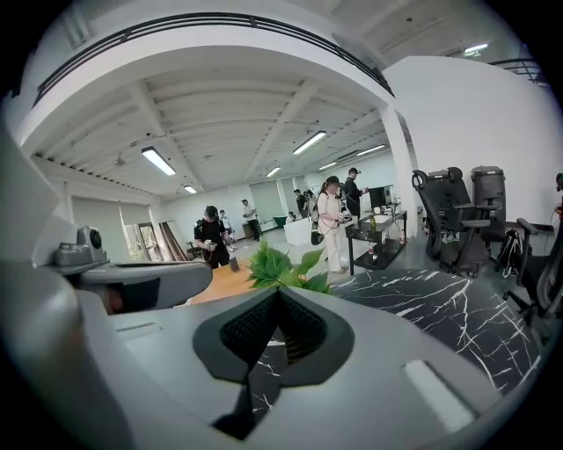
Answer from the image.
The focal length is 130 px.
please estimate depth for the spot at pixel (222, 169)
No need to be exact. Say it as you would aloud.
three hundred seventy centimetres
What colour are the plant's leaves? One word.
Green
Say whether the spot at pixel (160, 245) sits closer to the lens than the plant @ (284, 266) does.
no
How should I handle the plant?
Move it gently from its base, without squeezing or pulling the leaves.
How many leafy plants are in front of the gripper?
Just one
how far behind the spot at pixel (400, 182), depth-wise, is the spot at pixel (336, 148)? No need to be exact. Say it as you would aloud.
two hundred thirty-nine centimetres
